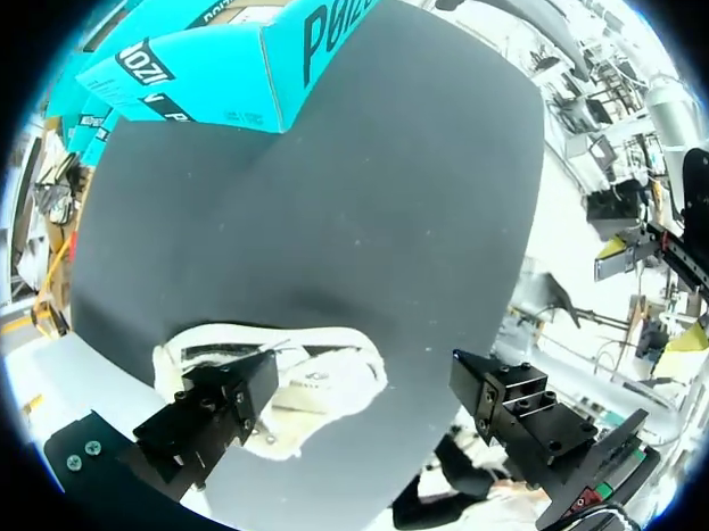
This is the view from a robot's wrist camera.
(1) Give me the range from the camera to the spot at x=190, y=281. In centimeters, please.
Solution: 22.2 cm
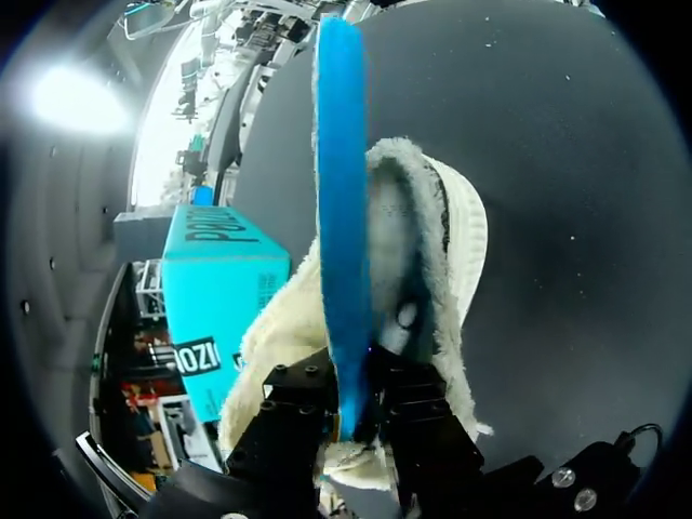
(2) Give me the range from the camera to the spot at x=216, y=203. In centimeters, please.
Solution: 106.7 cm
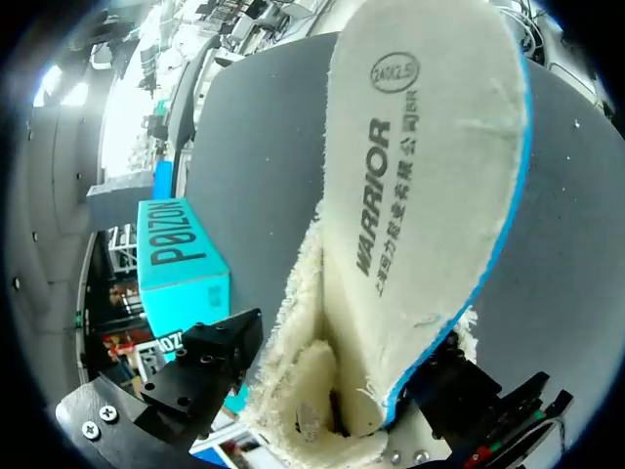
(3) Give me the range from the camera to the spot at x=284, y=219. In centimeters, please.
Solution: 20.0 cm
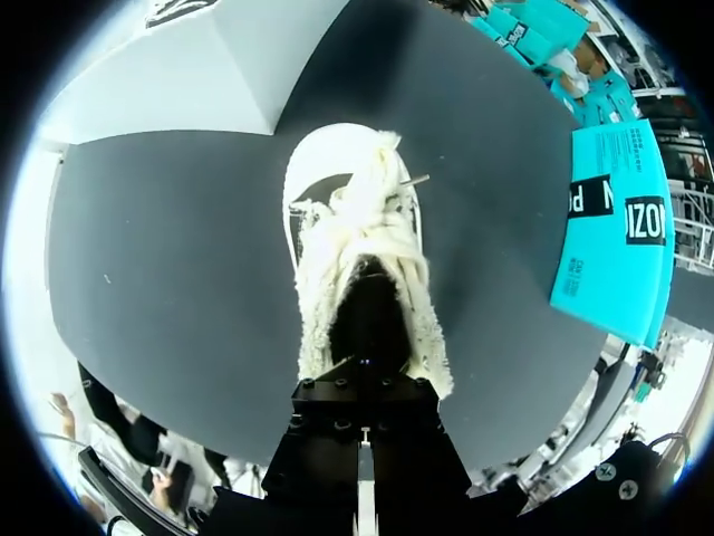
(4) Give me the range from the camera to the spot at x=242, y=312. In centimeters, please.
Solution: 18.3 cm
